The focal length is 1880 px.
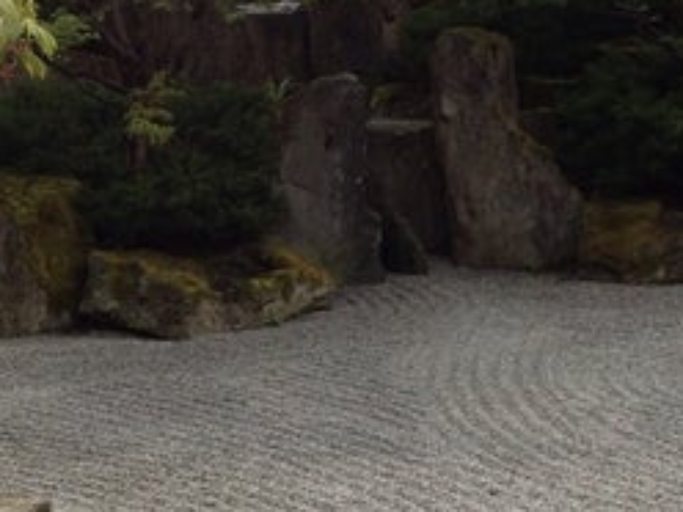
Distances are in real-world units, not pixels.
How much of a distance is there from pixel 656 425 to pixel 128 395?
13.8 ft

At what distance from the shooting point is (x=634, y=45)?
22.9 metres

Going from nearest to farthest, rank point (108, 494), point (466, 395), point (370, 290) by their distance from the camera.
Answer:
point (108, 494) → point (466, 395) → point (370, 290)

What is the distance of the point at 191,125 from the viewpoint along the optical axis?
19450mm

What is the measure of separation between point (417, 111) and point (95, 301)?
6.40 m

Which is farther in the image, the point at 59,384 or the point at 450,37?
the point at 450,37

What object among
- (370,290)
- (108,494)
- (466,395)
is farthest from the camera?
(370,290)

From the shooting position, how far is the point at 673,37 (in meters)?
22.3

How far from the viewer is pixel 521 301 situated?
63.3ft

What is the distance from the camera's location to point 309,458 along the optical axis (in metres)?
12.6

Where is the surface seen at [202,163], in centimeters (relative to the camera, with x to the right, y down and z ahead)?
(-140, -93, 1896)

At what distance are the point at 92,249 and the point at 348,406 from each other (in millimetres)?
4914

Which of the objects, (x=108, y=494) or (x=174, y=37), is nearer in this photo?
(x=108, y=494)

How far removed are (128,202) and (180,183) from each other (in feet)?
1.94

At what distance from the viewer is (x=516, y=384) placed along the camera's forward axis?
15.1 m

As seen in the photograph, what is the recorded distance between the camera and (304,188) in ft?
65.1

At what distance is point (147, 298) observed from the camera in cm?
1773

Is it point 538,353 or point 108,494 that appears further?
point 538,353

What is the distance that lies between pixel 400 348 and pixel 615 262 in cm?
440

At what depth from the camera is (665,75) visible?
21865mm

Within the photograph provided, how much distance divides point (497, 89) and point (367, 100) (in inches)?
70.0

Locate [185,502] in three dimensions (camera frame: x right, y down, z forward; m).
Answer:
(-0.94, 1.49, 11.43)

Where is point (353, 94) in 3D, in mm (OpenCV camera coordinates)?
(132, -1721, 20102)
